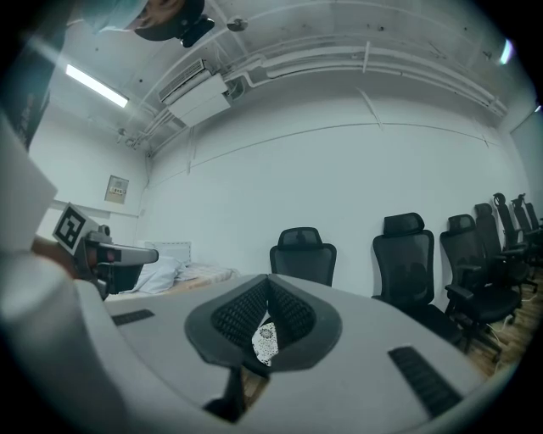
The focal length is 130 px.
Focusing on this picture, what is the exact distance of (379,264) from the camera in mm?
740

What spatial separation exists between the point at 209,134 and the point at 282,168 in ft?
4.972

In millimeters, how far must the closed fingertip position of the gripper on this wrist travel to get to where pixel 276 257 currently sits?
957

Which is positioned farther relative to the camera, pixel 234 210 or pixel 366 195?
pixel 234 210

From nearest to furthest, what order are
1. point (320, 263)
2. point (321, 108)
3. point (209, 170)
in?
point (320, 263)
point (321, 108)
point (209, 170)

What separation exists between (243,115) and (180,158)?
137.8cm

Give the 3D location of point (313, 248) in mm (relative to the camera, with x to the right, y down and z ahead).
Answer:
(322, 264, 923)

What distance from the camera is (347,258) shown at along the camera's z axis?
90.9cm

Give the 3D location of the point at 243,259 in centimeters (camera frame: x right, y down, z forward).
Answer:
(-27.3, 45.3, 120.6)

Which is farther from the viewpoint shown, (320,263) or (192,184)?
(192,184)

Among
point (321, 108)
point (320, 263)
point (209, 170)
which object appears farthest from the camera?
point (209, 170)

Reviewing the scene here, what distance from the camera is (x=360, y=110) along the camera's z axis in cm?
103.5

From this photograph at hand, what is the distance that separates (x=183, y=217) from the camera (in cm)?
163.3

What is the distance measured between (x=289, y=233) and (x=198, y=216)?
1213 mm

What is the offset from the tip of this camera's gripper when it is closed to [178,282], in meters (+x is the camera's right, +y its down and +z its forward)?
(-0.584, 0.389, 0.554)

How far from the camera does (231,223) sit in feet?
4.344

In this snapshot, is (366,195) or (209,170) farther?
(209,170)

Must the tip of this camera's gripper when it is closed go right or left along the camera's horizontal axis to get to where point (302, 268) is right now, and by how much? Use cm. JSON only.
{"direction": "right", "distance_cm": 24.3}

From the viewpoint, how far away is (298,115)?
4.224ft

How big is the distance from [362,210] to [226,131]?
6.467 feet

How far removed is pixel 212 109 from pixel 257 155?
1.135m

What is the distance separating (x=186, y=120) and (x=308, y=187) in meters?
2.182

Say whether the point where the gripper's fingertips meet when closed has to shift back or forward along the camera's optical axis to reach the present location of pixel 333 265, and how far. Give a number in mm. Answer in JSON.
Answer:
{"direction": "forward", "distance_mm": 721}

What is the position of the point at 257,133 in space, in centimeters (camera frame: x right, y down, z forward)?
(-16.5, -99.7, 143.5)

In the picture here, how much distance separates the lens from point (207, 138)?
1.794m

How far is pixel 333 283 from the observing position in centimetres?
90.8

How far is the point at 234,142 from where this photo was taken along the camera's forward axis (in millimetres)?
1539
